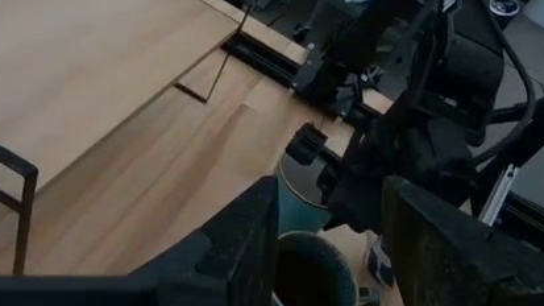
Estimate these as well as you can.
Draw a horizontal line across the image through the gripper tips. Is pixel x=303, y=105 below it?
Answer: no
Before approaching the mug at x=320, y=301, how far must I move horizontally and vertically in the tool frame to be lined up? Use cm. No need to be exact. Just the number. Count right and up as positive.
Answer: [1, -27]
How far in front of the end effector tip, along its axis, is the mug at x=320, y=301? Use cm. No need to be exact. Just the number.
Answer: 26
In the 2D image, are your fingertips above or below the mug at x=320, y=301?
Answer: above
